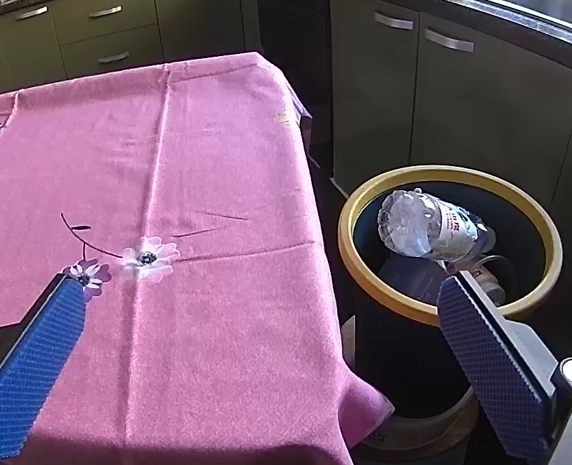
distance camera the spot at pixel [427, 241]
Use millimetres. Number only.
392
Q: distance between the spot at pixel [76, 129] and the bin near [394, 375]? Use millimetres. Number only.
510
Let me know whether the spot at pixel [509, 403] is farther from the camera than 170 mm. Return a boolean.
False
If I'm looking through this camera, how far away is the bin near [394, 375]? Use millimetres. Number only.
477
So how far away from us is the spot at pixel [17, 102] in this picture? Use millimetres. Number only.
595
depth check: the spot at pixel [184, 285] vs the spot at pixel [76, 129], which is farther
spot at pixel [76, 129]
